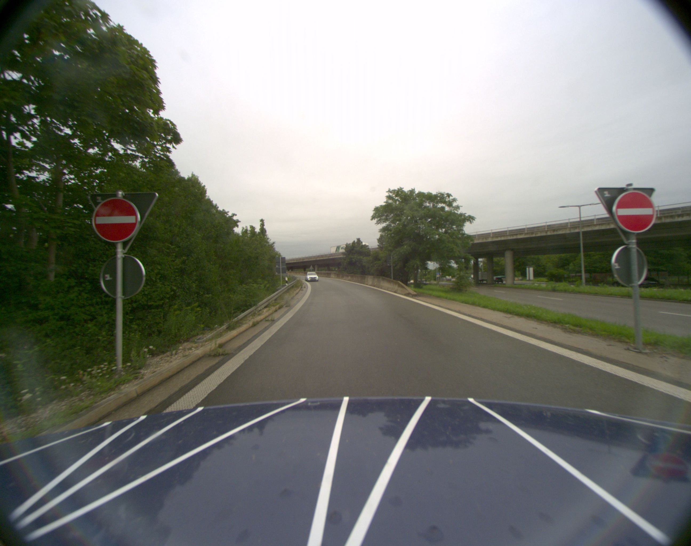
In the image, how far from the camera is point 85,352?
13.4 ft

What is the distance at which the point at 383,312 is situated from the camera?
995 centimetres

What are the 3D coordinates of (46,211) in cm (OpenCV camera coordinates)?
(-597, -128, 483)

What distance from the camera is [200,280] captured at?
791 centimetres

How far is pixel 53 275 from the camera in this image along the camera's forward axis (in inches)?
163

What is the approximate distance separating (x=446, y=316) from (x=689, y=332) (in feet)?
22.1

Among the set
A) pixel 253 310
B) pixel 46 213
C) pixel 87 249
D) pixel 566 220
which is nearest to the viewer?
pixel 46 213

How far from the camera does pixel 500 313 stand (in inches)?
352

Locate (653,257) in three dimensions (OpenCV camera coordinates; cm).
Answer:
(8048, -469, 6361)

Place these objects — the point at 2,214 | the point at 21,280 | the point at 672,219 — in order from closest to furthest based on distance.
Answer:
1. the point at 2,214
2. the point at 21,280
3. the point at 672,219

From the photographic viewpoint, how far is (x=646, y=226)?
4386mm

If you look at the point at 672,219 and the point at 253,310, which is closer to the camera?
the point at 253,310

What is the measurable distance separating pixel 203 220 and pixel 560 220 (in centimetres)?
4084

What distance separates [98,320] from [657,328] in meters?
15.1

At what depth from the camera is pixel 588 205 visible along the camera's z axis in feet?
77.1

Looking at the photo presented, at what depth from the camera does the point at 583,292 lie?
19.4 meters

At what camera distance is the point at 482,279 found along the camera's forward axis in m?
68.9

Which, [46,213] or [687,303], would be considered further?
[687,303]

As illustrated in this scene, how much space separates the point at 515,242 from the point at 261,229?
38396 millimetres

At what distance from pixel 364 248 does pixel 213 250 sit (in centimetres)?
3430

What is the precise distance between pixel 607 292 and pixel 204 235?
2628 centimetres

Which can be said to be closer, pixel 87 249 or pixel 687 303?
pixel 87 249

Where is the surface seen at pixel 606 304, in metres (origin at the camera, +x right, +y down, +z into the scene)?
(14.67, 1.61, 13.69)
